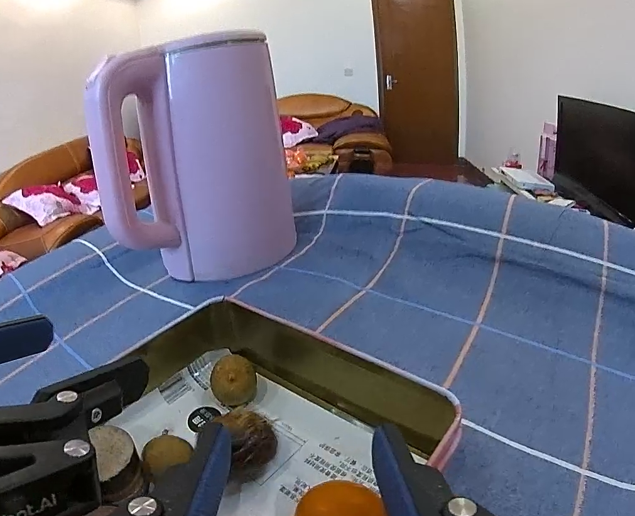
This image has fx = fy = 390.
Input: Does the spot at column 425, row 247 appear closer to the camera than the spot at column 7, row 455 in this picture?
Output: Nope
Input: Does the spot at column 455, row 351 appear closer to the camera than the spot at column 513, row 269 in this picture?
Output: Yep
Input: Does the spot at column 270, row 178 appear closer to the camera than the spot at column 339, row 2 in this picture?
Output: Yep
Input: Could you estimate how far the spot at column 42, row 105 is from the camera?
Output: Somewhere near 246.4 centimeters.
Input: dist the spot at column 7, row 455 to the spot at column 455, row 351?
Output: It's about 23.2 centimeters.
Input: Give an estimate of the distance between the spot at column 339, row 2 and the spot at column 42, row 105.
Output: Around 301.2 centimeters, point to point.
